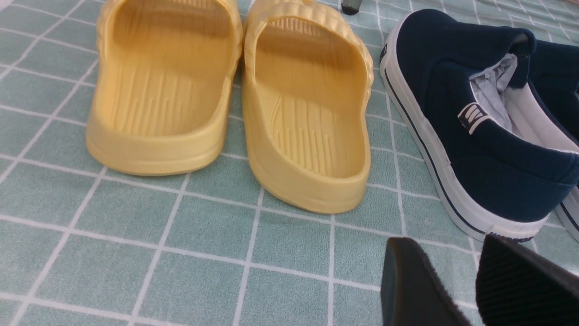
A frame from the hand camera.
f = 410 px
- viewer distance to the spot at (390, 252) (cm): 11.0
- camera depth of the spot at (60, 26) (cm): 33.5
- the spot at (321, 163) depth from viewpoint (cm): 27.1
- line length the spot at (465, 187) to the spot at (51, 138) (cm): 26.5
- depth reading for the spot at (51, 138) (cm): 25.4
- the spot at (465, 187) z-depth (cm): 26.9
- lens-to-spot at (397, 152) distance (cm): 31.8
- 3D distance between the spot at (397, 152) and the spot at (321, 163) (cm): 7.8
